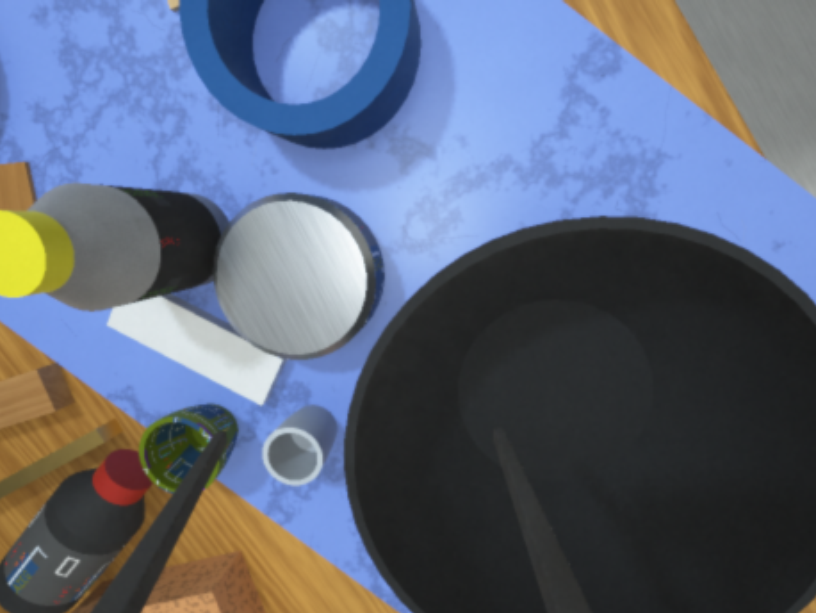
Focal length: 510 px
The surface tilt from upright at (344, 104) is 90 degrees.
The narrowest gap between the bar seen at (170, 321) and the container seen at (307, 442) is 1.7 cm.
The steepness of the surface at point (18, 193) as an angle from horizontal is 0 degrees.
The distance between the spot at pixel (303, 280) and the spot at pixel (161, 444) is 13.3 cm.
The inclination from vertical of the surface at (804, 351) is 5 degrees.
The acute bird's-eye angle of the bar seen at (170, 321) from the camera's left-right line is 26 degrees.
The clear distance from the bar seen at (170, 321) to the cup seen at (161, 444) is 1.5 cm.
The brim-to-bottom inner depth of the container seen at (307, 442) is 3.2 cm.
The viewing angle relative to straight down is 12 degrees.
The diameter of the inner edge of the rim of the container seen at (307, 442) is 2.7 cm.
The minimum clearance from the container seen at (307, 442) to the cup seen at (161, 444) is 2.5 cm.
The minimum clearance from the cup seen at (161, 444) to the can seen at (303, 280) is 5.1 cm.
